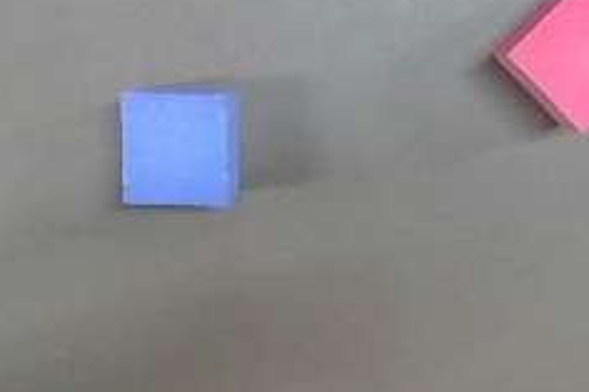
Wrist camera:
To place the pink block at <577, 51> at the light blue block at <178, 133>, which direction across the image would it travel, left or right?
left
Is a finger opening of 10 centimeters too small for the light blue block at <178, 133>? (yes/no)
no
To get to the light blue block at <178, 133>, what vertical direction in the photo does the pink block at <577, 51> need to move in?
down
